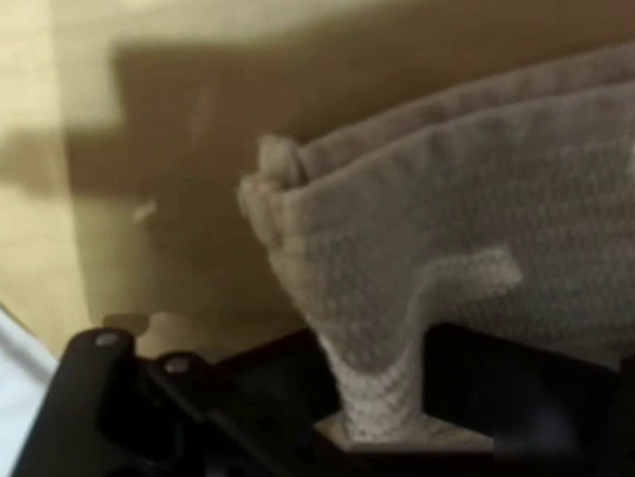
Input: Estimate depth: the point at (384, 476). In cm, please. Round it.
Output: It's roughly 8 cm from the lens.
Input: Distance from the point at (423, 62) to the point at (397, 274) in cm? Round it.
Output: Roughly 4 cm in a straight line.
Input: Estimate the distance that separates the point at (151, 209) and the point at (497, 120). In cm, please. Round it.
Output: 8 cm or so.
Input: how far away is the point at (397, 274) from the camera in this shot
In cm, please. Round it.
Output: 12 cm from the camera.
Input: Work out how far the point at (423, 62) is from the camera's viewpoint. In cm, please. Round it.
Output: Depth: 12 cm.
